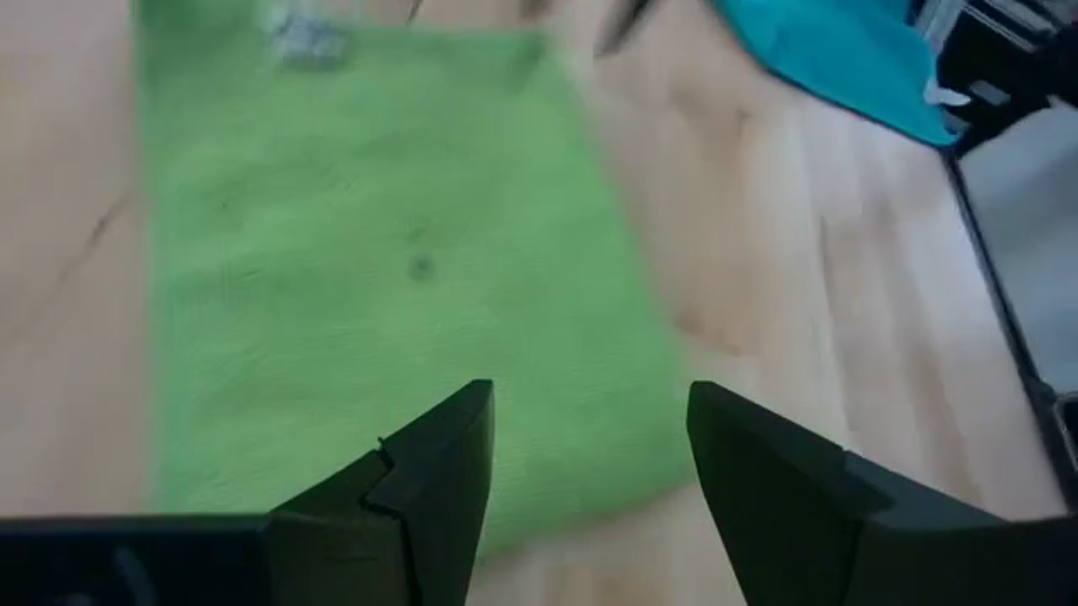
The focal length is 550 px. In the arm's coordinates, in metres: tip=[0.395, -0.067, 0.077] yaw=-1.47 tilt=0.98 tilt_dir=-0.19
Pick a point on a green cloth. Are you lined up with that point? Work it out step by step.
Green cloth: pixel (394, 253)
Where the gripper would land if lowered straight down: (487, 485)
Error right in the image ~ -0.039 m
Error up in the image ~ 0.071 m
Image right, in the arm's axes = (cos(yaw), sin(yaw)) = (cos(-1.47), sin(-1.47)) = (0.101, -0.995)
Image up, in the arm's axes = (-sin(yaw), cos(yaw)) = (0.995, 0.101)
Move = error right * image right + error up * image up = -0.039 * (0.101, -0.995) + 0.071 * (0.995, 0.101) = (0.067, 0.046) m
Goal = tip + move = (0.395, -0.067) + (0.067, 0.046) = (0.462, -0.021) m
Distance to move = sqrt(0.067**2 + 0.046**2) = 0.081 m
Lined up (within 0.02 m)? 0.081 >= 0.02, so no
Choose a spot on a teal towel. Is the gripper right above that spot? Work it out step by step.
Teal towel: pixel (839, 44)
Where the gripper would land if lowered straight down: (487, 485)
Error right in the image ~ 0.231 m
Error up in the image ~ 0.324 m
Image right, in the arm's axes = (cos(yaw), sin(yaw)) = (cos(-1.47), sin(-1.47)) = (0.101, -0.995)
Image up, in the arm's axes = (-sin(yaw), cos(yaw)) = (0.995, 0.101)
Move = error right * image right + error up * image up = 0.231 * (0.101, -0.995) + 0.324 * (0.995, 0.101) = (0.346, -0.197) m
Goal = tip + move = (0.395, -0.067) + (0.346, -0.197) = (0.741, -0.264) m
Distance to move = sqrt(0.346**2 + (-0.197)**2) = 0.398 m
Lined up (within 0.02 m)? 0.398 >= 0.02, so no
